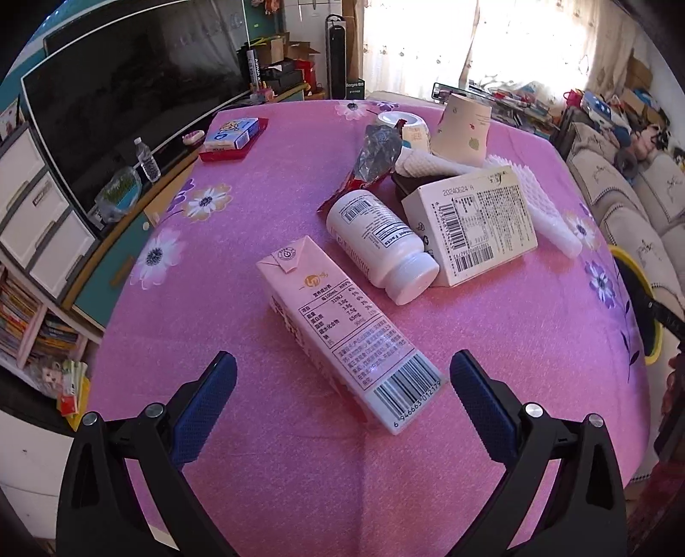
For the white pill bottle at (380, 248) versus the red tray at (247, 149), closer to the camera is the white pill bottle.
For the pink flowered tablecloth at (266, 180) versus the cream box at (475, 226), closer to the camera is the cream box.
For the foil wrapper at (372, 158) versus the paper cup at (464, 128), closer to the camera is the foil wrapper.
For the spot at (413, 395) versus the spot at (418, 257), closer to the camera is the spot at (413, 395).
